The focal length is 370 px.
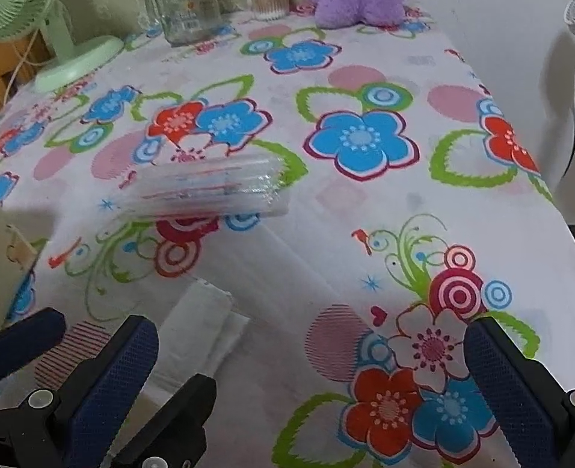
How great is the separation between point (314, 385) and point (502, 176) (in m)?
0.176

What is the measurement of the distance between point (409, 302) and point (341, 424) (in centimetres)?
6.6

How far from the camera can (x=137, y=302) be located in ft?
0.629

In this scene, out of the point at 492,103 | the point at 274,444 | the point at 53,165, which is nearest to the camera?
the point at 274,444

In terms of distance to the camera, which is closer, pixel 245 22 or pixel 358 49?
pixel 358 49

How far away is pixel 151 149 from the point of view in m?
0.288

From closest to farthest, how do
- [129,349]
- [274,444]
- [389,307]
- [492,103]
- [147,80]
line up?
[129,349], [274,444], [389,307], [492,103], [147,80]

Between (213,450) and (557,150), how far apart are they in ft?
2.979

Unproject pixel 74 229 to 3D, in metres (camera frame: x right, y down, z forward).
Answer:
(-0.156, -0.001, 0.239)

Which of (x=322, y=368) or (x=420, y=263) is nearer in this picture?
(x=322, y=368)

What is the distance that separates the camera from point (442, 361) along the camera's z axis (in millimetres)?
147

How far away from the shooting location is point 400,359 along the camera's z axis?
15.1 cm

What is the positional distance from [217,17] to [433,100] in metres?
0.344

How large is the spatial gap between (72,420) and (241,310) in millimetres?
117

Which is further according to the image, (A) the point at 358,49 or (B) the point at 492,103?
(A) the point at 358,49

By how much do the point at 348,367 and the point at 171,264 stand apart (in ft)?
0.374

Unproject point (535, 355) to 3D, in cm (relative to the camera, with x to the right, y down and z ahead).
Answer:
(11.3, 5.8, 13.7)

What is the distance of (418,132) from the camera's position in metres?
0.252

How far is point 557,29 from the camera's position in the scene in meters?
0.479

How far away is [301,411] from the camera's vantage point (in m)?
0.144

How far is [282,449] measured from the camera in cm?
13.4

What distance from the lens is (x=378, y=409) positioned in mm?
139

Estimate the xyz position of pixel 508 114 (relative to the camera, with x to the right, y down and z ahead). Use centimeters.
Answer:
(45.5, -24.4, 63.9)
